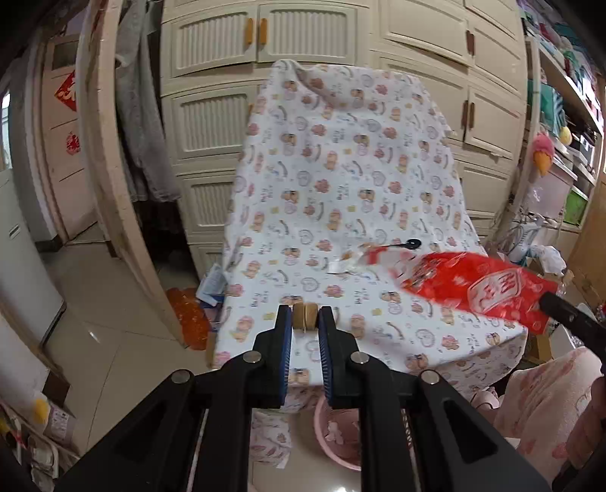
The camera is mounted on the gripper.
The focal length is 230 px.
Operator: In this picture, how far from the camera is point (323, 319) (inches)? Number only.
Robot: 4.0
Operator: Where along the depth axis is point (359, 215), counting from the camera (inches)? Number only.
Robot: 18.9
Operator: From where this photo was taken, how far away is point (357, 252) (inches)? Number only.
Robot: 18.6
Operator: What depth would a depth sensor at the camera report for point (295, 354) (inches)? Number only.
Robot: 11.2
